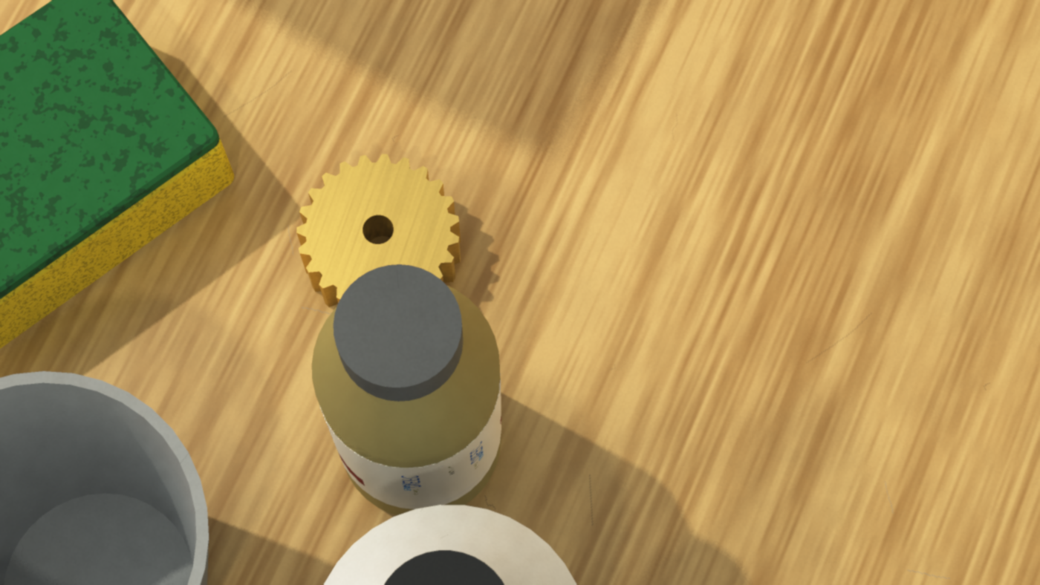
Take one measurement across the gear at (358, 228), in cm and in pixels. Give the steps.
True size ≈ 4.6 cm
Opposite edges: (300, 240), (454, 209)
Size in pixels = sqrt((454 - 300)^2 + (240 - 209)^2) = 157 px
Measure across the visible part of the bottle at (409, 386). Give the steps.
True size ≈ 4.6 cm
Opposite edges: (318, 401), (499, 373)
Size in pixels = sqrt((499 - 318)^2 + (401 - 373)^2) = 183 px
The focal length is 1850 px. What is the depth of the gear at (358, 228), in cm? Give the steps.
Distance = focal length * true size / size in pixels = 1850 * 4.6 / 157 = 54.2 cm
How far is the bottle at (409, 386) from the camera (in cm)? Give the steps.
Distance = focal length * true size / size in pixels = 1850 * 4.6 / 183 = 46.5 cm
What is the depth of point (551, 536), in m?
0.535
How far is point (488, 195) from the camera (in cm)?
56.6
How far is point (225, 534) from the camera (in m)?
0.534
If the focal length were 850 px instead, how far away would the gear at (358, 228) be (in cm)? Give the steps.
Distance = focal length * true size / size in pixels = 850 * 4.6 / 157 = 24.9 cm
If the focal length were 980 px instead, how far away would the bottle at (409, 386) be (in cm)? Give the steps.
Distance = focal length * true size / size in pixels = 980 * 4.6 / 183 = 24.6 cm
